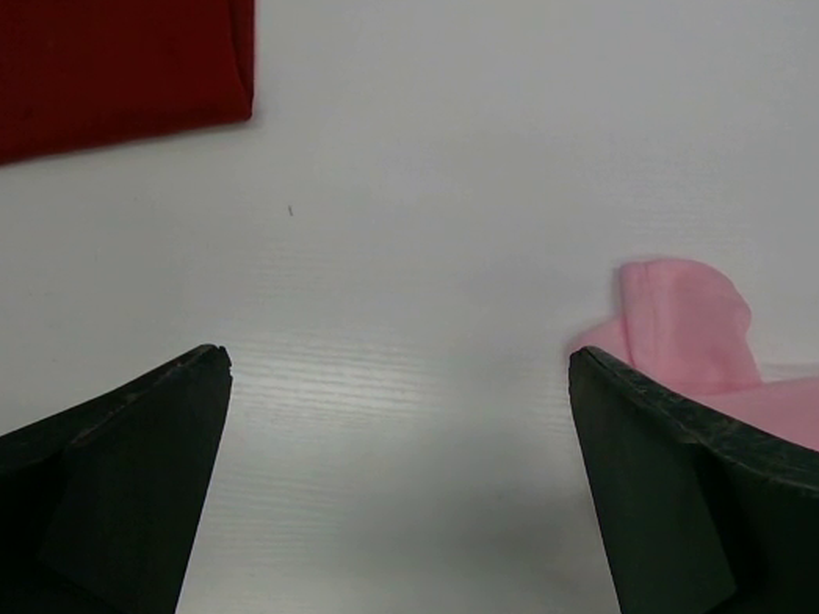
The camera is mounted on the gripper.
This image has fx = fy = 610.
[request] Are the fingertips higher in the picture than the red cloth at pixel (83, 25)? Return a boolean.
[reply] False.
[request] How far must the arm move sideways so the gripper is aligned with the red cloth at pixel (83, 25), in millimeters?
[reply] Left by 196 mm.
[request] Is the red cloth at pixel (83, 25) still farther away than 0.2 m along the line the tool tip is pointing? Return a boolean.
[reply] True
